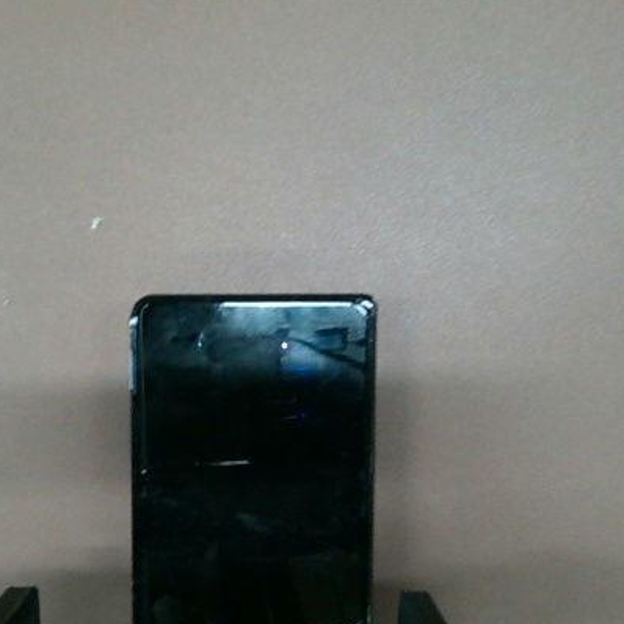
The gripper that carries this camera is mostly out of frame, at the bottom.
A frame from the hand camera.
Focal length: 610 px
**Question:** What's the spacing between the jaw tips and the phone near (x=251, y=386)?
**Answer:** 2.3 in

